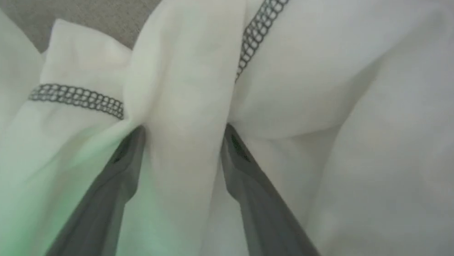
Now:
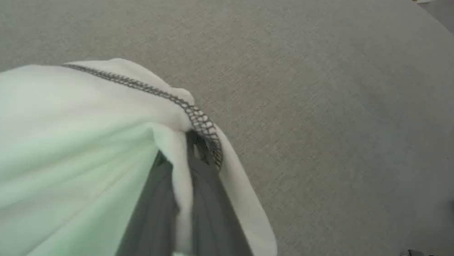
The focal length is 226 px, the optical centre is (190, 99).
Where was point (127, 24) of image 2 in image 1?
out of view
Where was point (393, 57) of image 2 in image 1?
out of view
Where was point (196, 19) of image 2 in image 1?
out of view
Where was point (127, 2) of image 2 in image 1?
out of view
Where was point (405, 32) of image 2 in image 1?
out of view
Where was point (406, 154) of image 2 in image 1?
out of view
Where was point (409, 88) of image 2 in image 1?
out of view
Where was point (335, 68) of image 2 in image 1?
out of view
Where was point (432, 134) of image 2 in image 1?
out of view
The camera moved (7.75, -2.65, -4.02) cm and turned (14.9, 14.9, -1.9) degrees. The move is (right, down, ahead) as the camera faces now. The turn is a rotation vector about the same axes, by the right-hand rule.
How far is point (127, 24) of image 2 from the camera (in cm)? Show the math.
Match in image 1: out of view, so can't triangulate
Estimated depth ≈ 25.4 cm
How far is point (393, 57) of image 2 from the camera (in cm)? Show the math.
Match in image 1: out of view, so can't triangulate
Estimated depth ≈ 29.2 cm
